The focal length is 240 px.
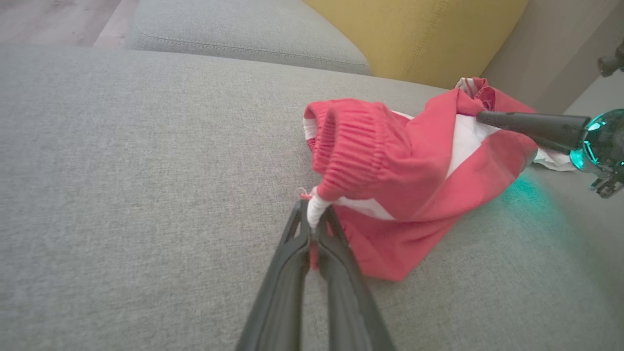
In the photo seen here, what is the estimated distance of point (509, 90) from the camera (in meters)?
0.653

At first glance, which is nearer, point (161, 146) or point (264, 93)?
point (161, 146)

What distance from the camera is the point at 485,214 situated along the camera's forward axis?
209mm

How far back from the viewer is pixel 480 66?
65.5cm

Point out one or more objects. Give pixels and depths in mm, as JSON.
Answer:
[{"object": "yellow backrest", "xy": [414, 33], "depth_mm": 559}]

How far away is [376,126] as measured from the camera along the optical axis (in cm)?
8.6

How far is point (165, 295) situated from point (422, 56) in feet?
2.260

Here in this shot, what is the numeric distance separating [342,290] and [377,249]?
8.9 centimetres

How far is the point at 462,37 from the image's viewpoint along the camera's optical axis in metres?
0.559

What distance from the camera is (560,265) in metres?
0.200

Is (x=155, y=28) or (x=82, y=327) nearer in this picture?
(x=82, y=327)

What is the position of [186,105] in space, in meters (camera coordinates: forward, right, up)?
(0.206, -0.109, 0.070)

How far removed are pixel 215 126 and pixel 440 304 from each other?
0.206 m

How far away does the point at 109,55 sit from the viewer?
249 mm

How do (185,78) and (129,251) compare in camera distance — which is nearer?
(129,251)

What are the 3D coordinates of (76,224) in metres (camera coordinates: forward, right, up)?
(0.119, -0.123, -0.020)

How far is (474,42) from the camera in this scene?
0.580 m

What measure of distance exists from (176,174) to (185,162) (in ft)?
0.040
